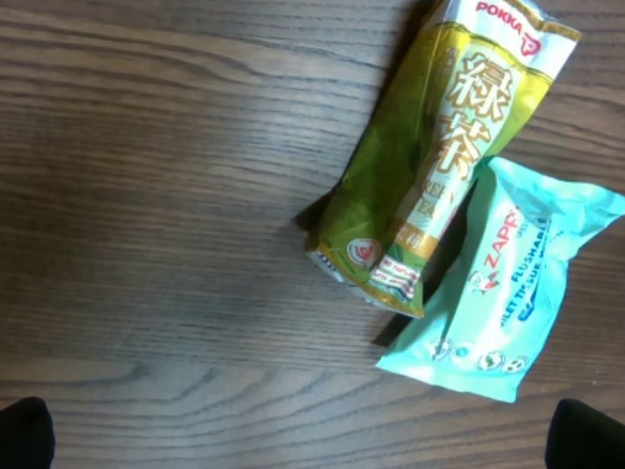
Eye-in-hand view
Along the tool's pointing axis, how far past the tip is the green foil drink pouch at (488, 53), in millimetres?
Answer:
117 mm
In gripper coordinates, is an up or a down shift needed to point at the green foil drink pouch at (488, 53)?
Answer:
up
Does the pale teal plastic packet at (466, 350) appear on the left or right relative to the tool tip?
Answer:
right
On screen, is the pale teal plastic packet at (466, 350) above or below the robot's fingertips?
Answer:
above
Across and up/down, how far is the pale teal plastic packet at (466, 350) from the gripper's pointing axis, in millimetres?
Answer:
right by 87 mm, then down by 71 mm
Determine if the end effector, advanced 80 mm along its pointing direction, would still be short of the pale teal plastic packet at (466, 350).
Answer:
yes
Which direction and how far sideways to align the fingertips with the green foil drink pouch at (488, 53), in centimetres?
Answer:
right by 7.3 cm
